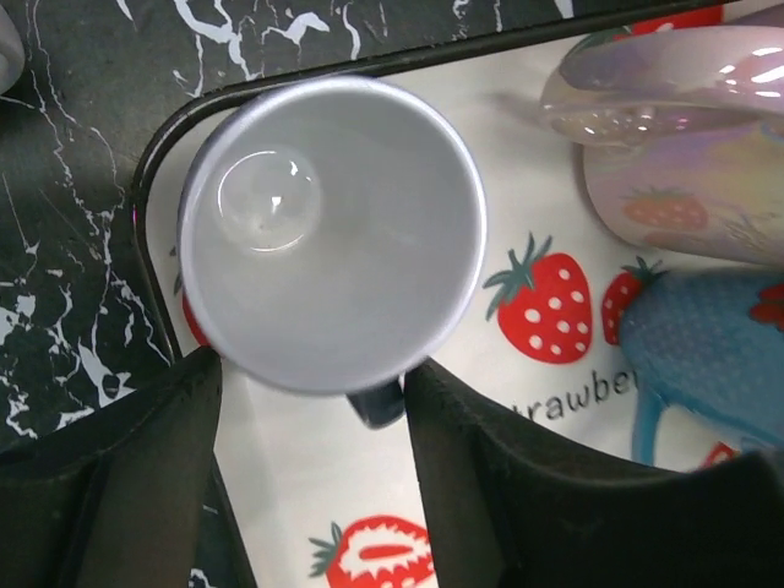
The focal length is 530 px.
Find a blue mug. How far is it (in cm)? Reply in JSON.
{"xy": [734, 333], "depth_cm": 18.7}
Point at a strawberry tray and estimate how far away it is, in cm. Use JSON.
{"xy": [319, 472], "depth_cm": 22.2}
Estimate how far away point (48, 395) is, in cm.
19.3
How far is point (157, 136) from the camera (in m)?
0.180
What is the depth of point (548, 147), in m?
0.219
